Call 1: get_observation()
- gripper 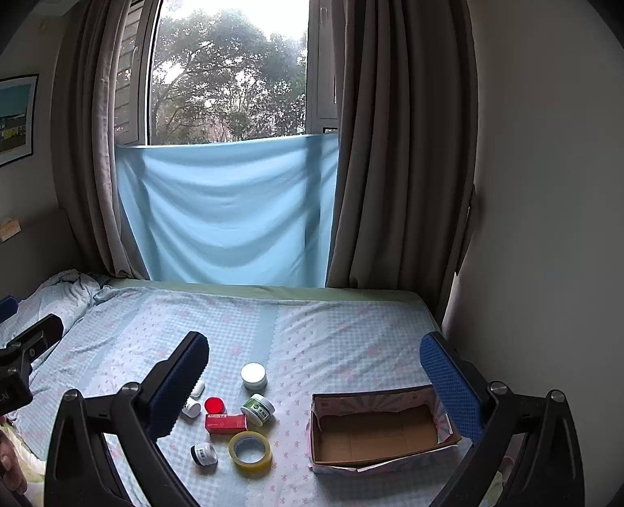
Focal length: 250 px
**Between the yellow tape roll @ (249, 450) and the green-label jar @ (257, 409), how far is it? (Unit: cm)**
11.2 cm

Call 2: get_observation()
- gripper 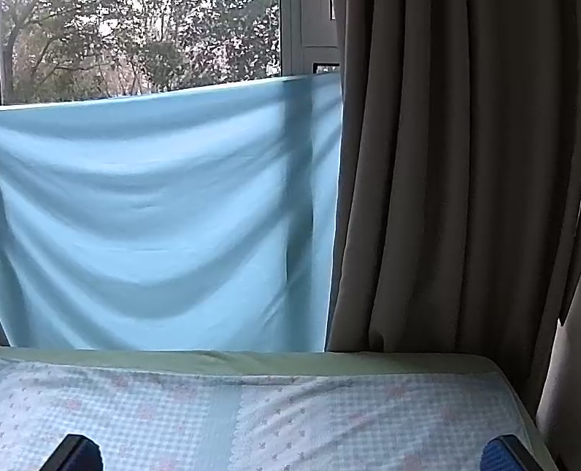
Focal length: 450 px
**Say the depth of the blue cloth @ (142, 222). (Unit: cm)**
116.8 cm

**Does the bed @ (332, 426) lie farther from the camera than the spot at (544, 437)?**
no

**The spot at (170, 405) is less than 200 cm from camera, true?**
yes

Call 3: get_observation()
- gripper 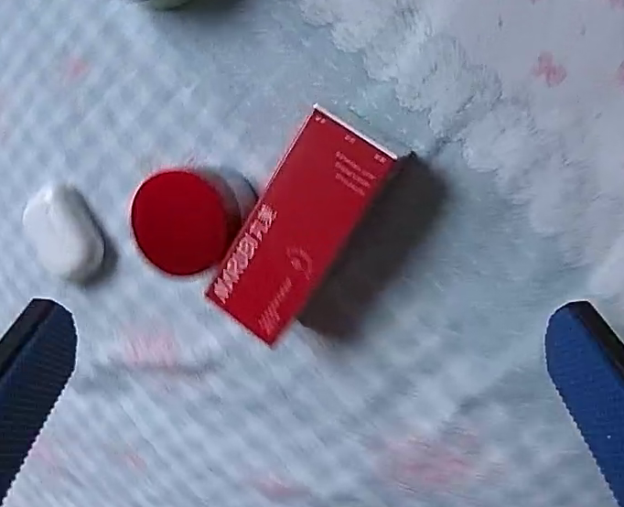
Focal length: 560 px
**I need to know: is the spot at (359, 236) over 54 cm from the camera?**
no

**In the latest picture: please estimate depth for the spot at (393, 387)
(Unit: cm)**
27.7 cm

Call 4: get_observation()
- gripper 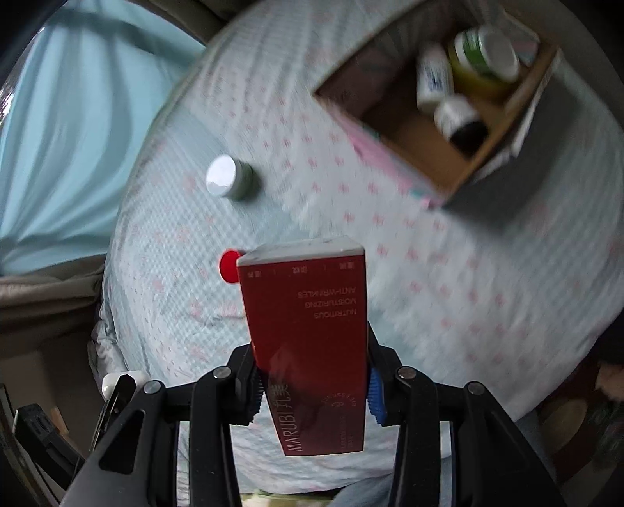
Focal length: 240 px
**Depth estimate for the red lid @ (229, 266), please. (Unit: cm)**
34.7 cm

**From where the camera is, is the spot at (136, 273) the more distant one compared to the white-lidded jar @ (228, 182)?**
yes

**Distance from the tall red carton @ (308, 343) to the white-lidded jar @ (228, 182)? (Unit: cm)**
32.4 cm

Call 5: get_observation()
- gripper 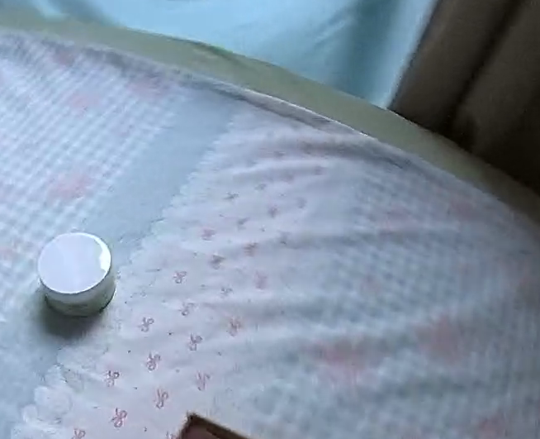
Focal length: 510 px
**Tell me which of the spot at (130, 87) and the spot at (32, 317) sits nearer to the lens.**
the spot at (32, 317)

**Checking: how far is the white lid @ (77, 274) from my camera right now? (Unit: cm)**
42.3 cm

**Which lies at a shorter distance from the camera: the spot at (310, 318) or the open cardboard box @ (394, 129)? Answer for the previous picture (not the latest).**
the spot at (310, 318)

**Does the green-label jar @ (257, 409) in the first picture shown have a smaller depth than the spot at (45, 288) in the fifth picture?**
no

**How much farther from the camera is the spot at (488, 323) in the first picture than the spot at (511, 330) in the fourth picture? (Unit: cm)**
49.0 cm

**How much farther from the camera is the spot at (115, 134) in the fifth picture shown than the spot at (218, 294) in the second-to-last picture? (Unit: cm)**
19.5 cm

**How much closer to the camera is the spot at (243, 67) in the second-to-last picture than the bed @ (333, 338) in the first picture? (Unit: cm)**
42.9 cm

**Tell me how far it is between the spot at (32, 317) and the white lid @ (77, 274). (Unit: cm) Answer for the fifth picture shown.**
6.6 cm

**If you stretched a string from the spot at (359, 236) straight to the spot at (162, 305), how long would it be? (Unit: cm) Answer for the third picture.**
12.1 cm

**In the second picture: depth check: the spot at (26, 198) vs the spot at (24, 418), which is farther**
the spot at (26, 198)

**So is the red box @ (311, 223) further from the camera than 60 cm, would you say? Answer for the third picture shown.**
no

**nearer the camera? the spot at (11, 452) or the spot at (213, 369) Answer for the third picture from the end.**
the spot at (11, 452)

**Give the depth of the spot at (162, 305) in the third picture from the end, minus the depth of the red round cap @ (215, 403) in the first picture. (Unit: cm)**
-19.9 cm

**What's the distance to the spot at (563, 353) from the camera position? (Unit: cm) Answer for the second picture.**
90.9 cm

